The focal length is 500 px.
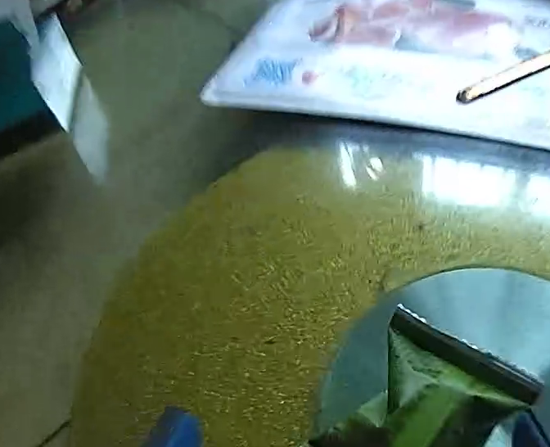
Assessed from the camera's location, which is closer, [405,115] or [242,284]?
[242,284]

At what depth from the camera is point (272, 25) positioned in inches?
12.39

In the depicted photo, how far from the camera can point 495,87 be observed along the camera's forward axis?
0.242 metres

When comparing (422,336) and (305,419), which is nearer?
(422,336)

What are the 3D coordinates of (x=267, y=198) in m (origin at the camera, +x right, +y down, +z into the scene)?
(-0.004, -0.011, 0.229)

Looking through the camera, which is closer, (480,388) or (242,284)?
(480,388)

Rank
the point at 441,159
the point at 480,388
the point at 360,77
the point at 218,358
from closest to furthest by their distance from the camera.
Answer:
the point at 480,388, the point at 218,358, the point at 441,159, the point at 360,77

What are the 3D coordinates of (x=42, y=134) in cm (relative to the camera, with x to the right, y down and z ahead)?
(-14.4, -5.7, 28.5)

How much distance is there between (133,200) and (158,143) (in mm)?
38

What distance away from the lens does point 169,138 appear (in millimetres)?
277

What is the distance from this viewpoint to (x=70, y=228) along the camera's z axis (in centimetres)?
27.6

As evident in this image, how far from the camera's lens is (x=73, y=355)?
22.6cm

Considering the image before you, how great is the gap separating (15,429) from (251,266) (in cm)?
14.5

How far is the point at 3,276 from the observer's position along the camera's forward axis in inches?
10.74

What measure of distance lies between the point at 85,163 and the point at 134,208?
0.064m

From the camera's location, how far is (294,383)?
0.173m

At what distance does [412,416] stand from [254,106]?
182 mm

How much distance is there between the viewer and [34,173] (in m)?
0.322

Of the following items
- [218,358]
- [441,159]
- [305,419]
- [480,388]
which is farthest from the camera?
[441,159]

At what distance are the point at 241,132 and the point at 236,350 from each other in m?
0.121

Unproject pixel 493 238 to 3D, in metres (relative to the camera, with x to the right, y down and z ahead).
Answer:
(0.088, 0.005, 0.190)

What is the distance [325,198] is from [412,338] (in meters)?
0.091

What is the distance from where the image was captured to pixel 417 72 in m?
0.259
